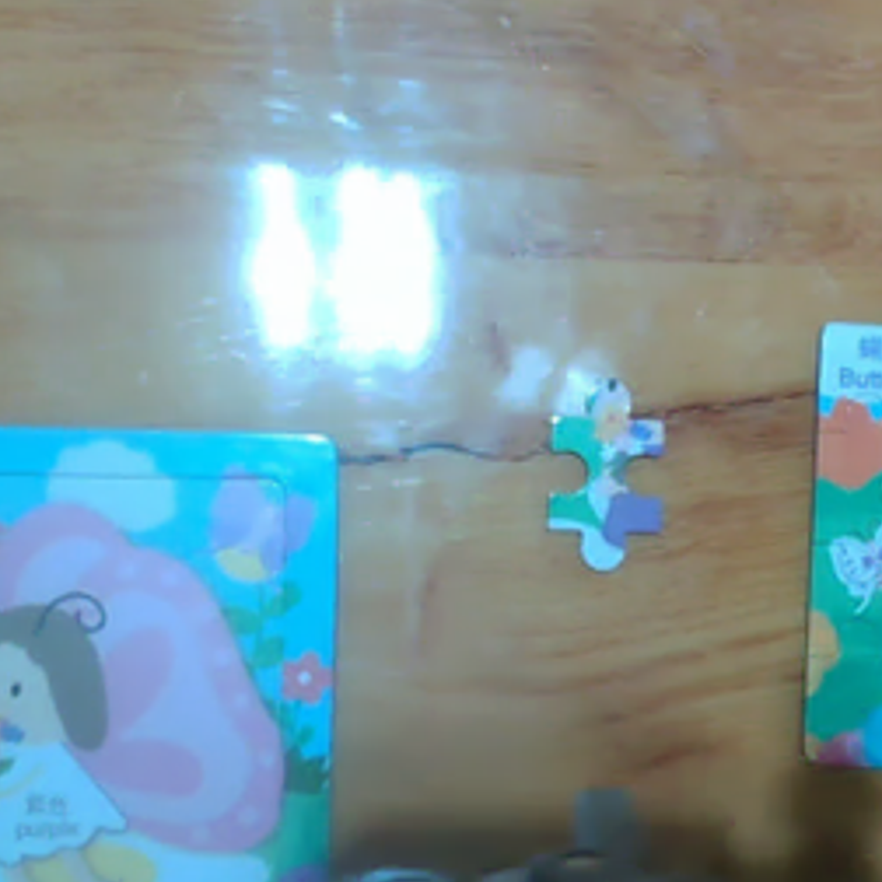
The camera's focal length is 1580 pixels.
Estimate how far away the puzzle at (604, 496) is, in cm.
42.6
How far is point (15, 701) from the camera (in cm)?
40.8
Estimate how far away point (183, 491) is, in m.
0.414
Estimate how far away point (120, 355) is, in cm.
41.6
